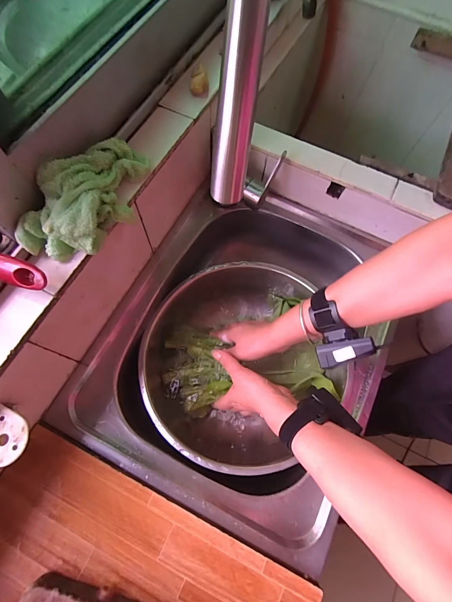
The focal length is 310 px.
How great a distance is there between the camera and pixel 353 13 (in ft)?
2.32

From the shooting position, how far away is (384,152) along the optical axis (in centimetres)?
96.4

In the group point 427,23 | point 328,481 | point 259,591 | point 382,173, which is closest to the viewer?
point 328,481

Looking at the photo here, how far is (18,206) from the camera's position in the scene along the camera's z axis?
1.014 ft

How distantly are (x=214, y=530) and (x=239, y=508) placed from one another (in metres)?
0.04

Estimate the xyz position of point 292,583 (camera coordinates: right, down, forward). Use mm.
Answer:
(78, 330, 358)

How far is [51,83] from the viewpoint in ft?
1.04

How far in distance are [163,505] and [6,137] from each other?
0.43 meters

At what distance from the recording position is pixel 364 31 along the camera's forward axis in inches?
28.91

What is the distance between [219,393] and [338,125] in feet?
3.02

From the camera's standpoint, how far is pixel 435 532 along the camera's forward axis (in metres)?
0.22

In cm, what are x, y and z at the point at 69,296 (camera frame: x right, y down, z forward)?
(-17.5, -0.5, 34.3)

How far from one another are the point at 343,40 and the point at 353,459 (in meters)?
0.95

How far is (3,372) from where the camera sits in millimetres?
303

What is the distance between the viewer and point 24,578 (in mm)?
347

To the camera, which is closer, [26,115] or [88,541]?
[26,115]

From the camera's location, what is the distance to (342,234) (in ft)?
1.77

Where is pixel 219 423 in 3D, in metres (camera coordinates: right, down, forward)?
(-0.010, 0.208, 0.518)

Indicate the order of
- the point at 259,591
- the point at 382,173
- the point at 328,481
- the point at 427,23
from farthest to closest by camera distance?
the point at 427,23 → the point at 382,173 → the point at 259,591 → the point at 328,481

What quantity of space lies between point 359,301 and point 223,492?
0.30 metres

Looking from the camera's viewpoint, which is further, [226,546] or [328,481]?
[226,546]

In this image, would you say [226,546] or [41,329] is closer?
[41,329]

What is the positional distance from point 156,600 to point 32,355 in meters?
0.31
